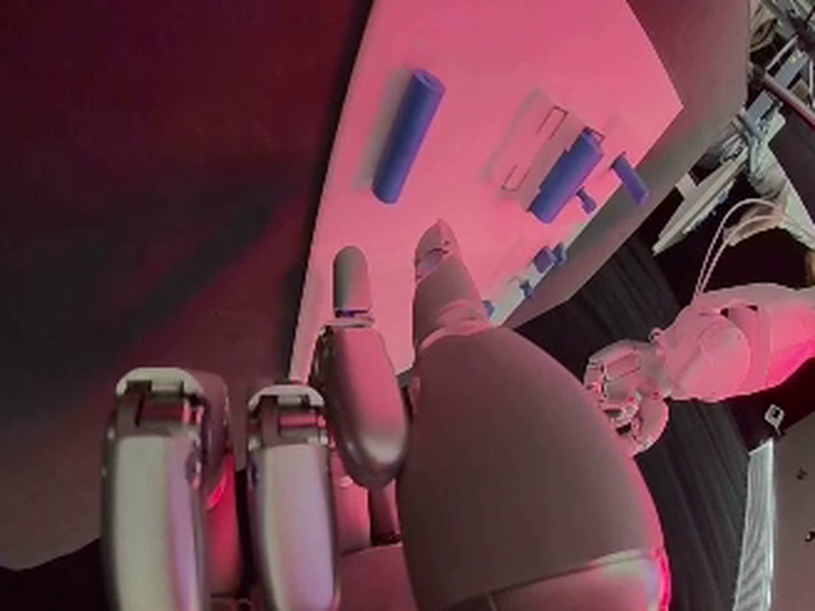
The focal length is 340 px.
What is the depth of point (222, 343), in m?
0.18
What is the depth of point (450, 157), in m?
0.17
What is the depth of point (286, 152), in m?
0.12
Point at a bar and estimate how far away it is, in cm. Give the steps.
Position in the image: (408, 135)
Edge pixels: (380, 201), (430, 76)
Size in pixels = √((430 - 380)² + (201 - 76)²) = 135 px
True size ≈ 5.0 cm
Distance = focal length · true size / size in pixels = 340 · 5.0 / 135 = 12.6 cm
